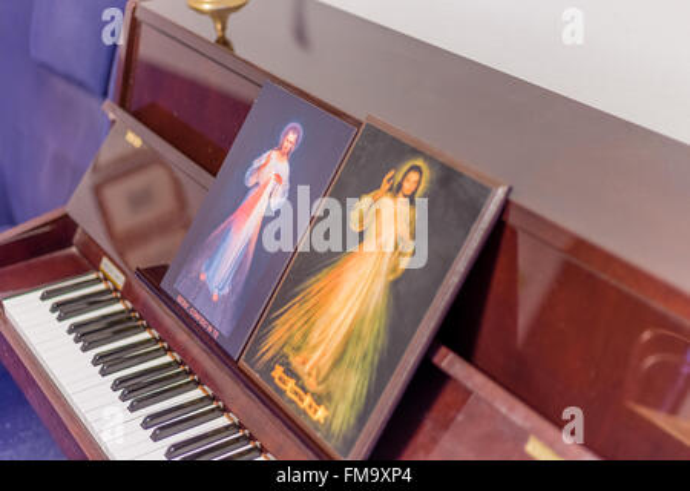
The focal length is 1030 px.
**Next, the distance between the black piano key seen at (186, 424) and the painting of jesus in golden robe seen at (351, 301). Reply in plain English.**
The direct distance between the black piano key seen at (186, 424) and the painting of jesus in golden robe seen at (351, 301) works out to 0.27 meters.

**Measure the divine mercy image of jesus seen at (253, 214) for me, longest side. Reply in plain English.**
The length of the divine mercy image of jesus seen at (253, 214) is about 0.31 meters.

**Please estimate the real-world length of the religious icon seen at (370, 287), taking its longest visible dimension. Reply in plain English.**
The true length of the religious icon seen at (370, 287), not its pixel size, is 0.34 meters.

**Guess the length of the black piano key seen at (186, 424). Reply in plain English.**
Measured along its longest side, the black piano key seen at (186, 424) is about 0.09 meters.

